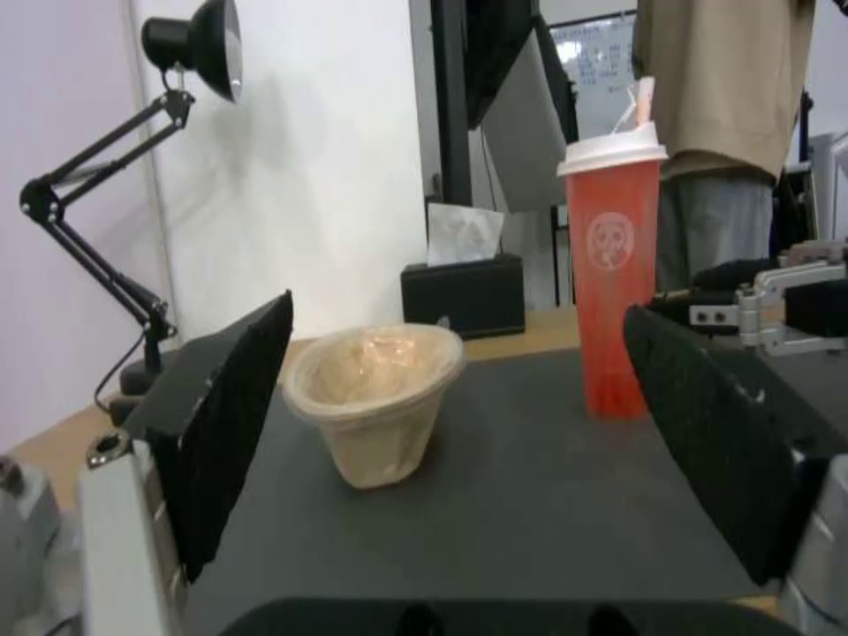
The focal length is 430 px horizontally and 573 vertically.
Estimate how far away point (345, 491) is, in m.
0.330
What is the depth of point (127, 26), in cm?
79.4
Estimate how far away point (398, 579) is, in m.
0.239
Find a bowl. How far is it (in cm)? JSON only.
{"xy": [375, 401], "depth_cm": 28.5}
